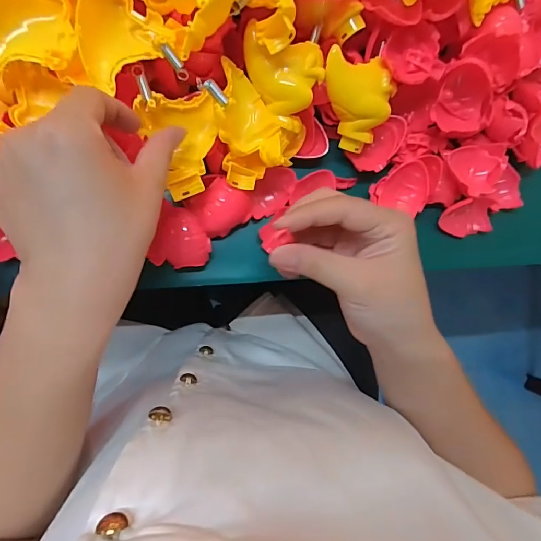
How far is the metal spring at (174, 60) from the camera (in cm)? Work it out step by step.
Endpoints: (162, 43), (186, 80)
True size ~ 2.7 cm
Size in the image = sqrt((186 - 162)**2 + (80 - 43)**2) = 44 px
Focal length ~ 390 px
Distance = focal length * true size / size in the image = 390 * 2.7 / 44 = 23.9 cm
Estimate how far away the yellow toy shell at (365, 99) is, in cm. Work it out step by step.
Endpoints: (335, 44), (359, 153)
True size ~ 8.3 cm
Size in the image = sqrt((359 - 335)**2 + (153 - 44)**2) = 112 px
Distance = focal length * true size / size in the image = 390 * 8.3 / 112 = 28.9 cm
